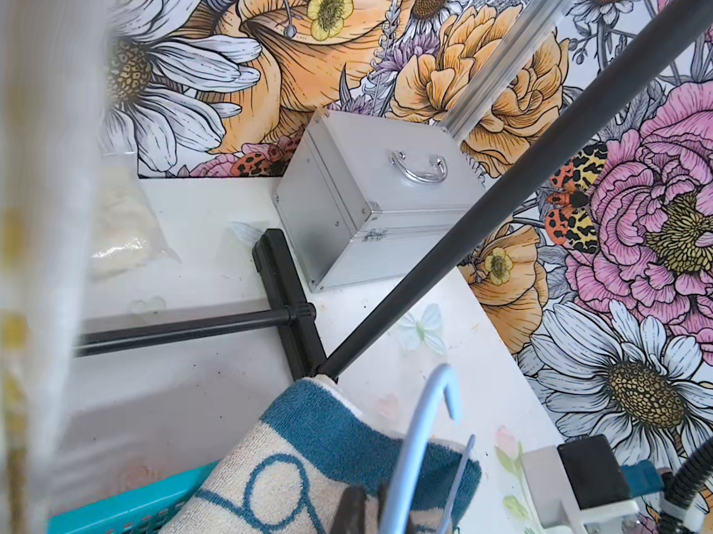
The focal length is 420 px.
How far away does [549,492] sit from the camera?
0.209 m

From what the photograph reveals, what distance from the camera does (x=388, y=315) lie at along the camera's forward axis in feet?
1.214

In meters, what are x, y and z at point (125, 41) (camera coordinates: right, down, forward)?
(-0.219, -0.202, 0.419)

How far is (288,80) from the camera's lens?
54.5cm

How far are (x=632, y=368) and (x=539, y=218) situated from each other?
0.852 ft

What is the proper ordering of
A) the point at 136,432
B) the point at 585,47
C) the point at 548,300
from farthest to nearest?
the point at 548,300 > the point at 585,47 > the point at 136,432

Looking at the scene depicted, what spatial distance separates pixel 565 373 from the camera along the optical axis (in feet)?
2.299

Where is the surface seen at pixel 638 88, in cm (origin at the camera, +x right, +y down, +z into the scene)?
(14.8, -8.8, 21.7)

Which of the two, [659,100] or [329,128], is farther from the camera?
[659,100]

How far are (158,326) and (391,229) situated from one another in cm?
27.2

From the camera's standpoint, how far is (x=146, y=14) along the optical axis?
40.9 cm

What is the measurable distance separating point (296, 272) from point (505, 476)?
1.245ft

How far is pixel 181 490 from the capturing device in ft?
0.931

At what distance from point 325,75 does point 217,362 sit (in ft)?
1.191

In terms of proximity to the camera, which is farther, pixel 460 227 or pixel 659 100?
pixel 659 100

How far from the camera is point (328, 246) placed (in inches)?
21.24

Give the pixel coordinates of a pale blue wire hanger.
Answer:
(410, 455)

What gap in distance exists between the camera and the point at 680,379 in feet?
1.889
